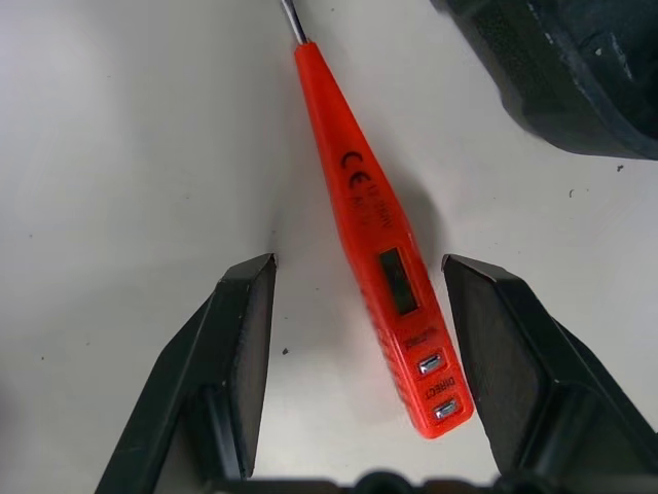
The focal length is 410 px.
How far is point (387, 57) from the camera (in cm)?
9.0
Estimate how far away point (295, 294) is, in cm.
9.9
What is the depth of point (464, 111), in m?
0.10
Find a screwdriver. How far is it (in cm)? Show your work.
Location: (380, 247)
Opposite edges: (337, 227), (399, 203)
Size in the image = sqrt((399 - 337)^2 + (227 - 203)^2) = 66 px
Actual size: about 1.5 cm
Distance = focal length * actual size / size in the image = 410 * 1.5 / 66 = 9.3 cm
